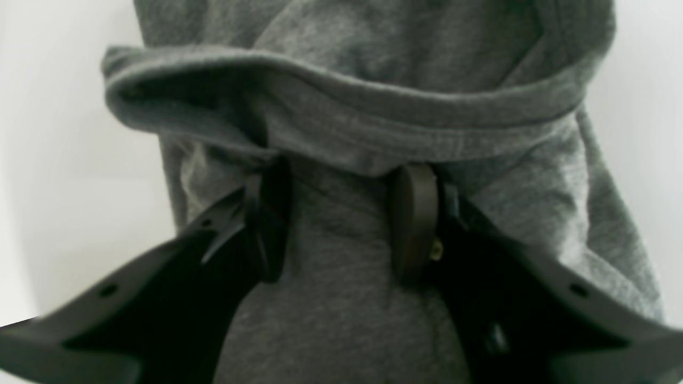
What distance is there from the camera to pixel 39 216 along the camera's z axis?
16.4 cm

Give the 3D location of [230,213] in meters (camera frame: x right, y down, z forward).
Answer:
(-0.034, 0.005, 0.084)

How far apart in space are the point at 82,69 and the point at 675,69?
0.893ft

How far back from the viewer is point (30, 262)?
166 mm

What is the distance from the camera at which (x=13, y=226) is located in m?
0.168

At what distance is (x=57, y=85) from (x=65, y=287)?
11.5 cm

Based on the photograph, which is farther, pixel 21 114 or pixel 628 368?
pixel 21 114

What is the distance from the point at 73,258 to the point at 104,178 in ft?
0.162

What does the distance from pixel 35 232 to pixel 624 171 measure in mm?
289

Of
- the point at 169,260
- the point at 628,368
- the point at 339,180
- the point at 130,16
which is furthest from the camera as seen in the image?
the point at 130,16

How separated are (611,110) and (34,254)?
0.960ft

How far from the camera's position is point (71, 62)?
159 mm

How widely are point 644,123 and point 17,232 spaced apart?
12.31 inches

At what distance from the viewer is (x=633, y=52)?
4.08 inches

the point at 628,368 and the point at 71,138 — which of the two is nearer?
the point at 628,368

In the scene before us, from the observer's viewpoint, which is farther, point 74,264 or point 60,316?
point 74,264

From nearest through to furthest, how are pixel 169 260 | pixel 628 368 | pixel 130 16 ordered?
pixel 628 368, pixel 169 260, pixel 130 16

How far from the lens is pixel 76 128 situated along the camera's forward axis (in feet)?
0.520

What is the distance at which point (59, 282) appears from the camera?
0.161m

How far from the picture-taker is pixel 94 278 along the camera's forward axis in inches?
6.14

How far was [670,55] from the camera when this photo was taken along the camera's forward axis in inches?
4.01

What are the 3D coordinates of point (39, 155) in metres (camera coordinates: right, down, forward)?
(-0.177, -0.023, 0.164)

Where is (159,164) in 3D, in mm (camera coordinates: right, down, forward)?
(-96, -16, 147)
